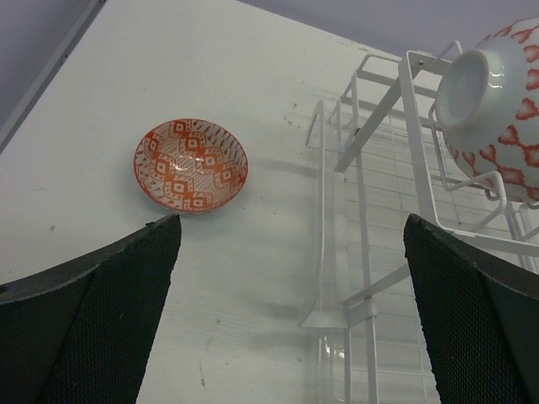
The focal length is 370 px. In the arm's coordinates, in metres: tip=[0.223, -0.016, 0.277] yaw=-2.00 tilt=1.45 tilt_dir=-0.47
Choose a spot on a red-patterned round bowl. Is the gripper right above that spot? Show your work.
Red-patterned round bowl: pixel (190, 162)
Going straight down, the gripper lands at: (217, 354)
Error right in the image ≈ -0.060 m
Error up in the image ≈ 0.206 m
Image right, in the arm's axes = (cos(yaw), sin(yaw)) = (cos(-2.00), sin(-2.00)) = (-0.416, -0.909)
Image up, in the arm's axes = (-sin(yaw), cos(yaw)) = (0.909, -0.416)
Move = error right · image right + error up · image up = -0.060 · (-0.416, -0.909) + 0.206 · (0.909, -0.416) = (0.212, -0.031) m
New position = tip + move = (0.223, -0.016) + (0.212, -0.031) = (0.435, -0.047) m
Distance to move = √(0.212² + (-0.031)²) = 0.214 m
Lined up (within 0.02 m)? 0.214 ≥ 0.02, so no
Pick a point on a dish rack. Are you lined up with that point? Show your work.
Dish rack: pixel (385, 166)
Going straight down, the gripper lands at: (217, 354)
Error right in the image ≈ 0.211 m
Error up in the image ≈ 0.264 m
Image right, in the arm's axes = (cos(yaw), sin(yaw)) = (cos(-2.00), sin(-2.00)) = (-0.416, -0.909)
Image up, in the arm's axes = (-sin(yaw), cos(yaw)) = (0.909, -0.416)
Move = error right · image right + error up · image up = 0.211 · (-0.416, -0.909) + 0.264 · (0.909, -0.416) = (0.152, -0.302) m
New position = tip + move = (0.223, -0.016) + (0.152, -0.302) = (0.375, -0.318) m
Distance to move = √(0.152² + (-0.302)²) = 0.338 m
Lined up (within 0.02 m)? 0.338 ≥ 0.02, so no
